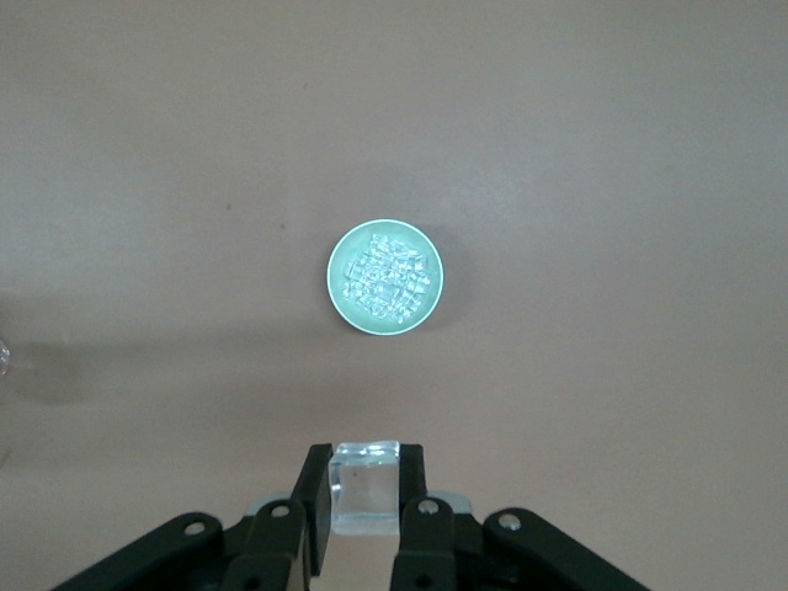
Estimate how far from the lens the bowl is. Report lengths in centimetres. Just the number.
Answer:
57.9
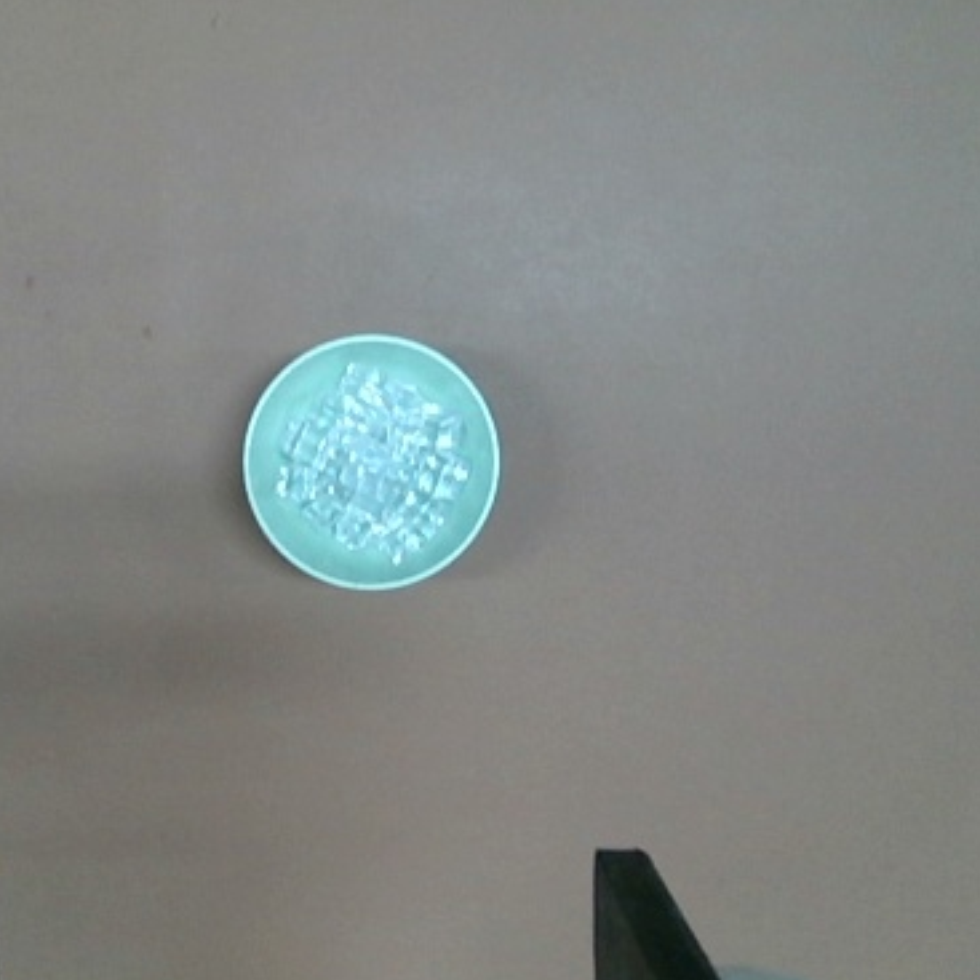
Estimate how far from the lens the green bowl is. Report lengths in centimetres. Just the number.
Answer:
57.1
